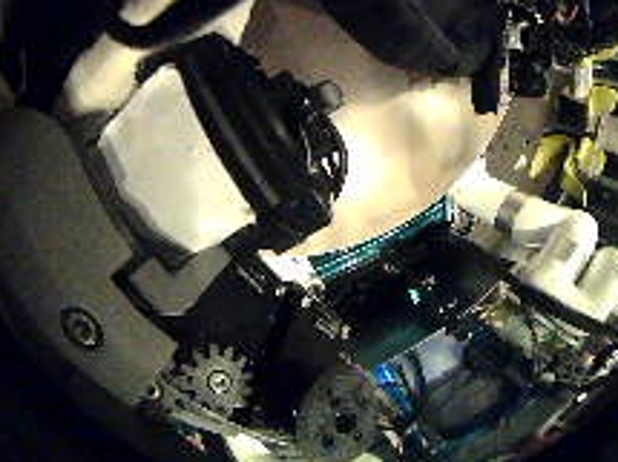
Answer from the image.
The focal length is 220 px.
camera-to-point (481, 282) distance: 15 inches
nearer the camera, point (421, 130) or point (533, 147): point (421, 130)
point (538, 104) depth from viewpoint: 47 inches
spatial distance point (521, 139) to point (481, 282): 83 inches
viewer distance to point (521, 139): 54 inches
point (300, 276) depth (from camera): 17 inches
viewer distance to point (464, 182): 16 inches
